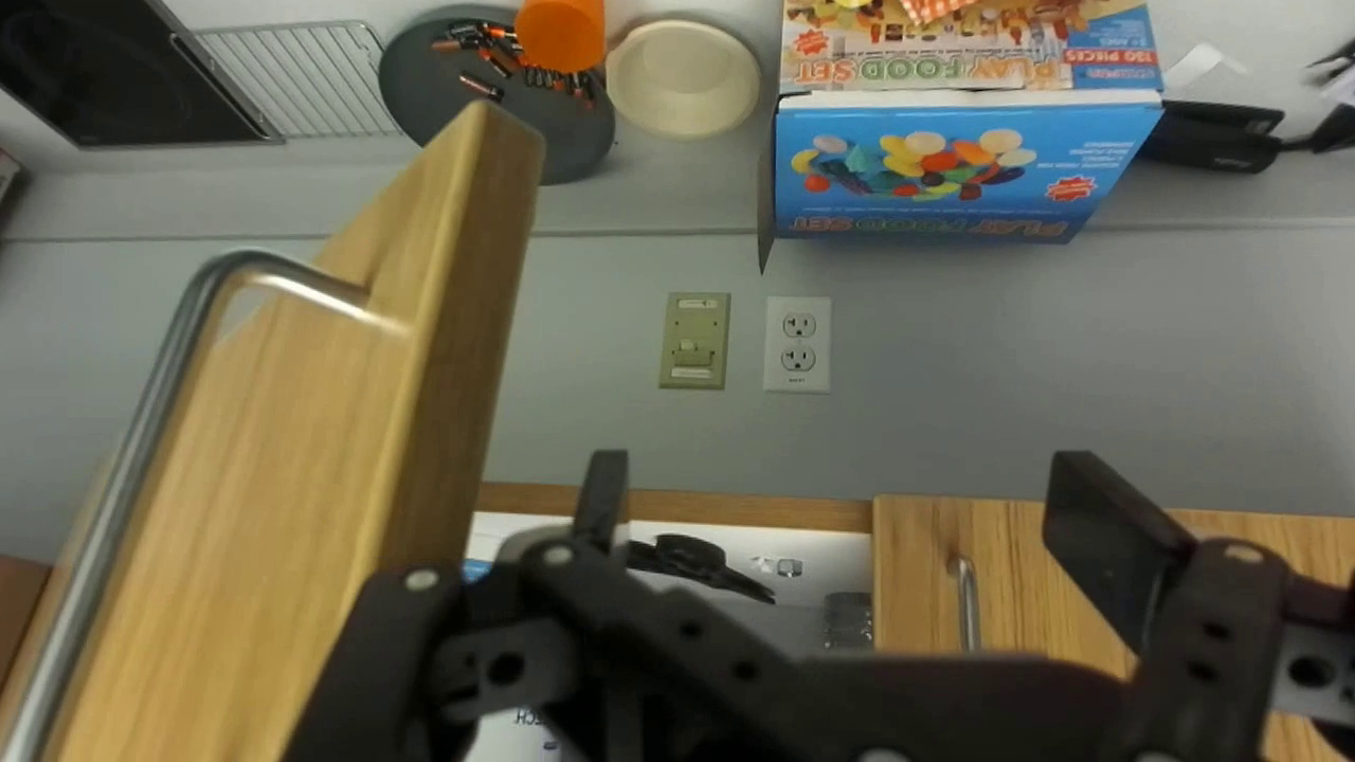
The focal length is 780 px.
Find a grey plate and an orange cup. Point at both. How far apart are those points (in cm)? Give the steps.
Grey plate: at (426, 96), depth ≈ 85.6 cm
Orange cup: at (562, 33), depth ≈ 68.8 cm
Offset in the image plane ≈ 17.6 cm
Depth offset = 85.6 − 68.8 = 16.8 cm
Straight-line distance = √(offset in the image plane² + depth offset²) = √(17.6² + 16.8²) = 24.3 cm
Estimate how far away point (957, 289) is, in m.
0.846
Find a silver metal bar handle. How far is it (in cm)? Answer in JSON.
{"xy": [961, 567], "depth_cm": 37.2}
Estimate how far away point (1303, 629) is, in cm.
11.0
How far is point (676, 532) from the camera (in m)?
0.414
